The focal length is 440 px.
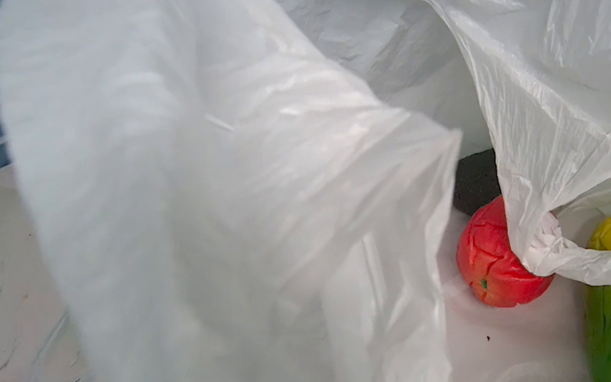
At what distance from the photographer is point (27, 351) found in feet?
1.32

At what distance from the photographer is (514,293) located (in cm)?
25.2

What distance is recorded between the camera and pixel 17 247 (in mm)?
484

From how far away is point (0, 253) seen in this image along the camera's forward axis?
0.48 metres

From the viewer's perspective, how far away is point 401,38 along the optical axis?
0.800ft

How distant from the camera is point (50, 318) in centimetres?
41.6

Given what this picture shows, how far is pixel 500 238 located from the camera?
0.26 m

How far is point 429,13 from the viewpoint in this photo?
0.751 feet

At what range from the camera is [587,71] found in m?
0.19
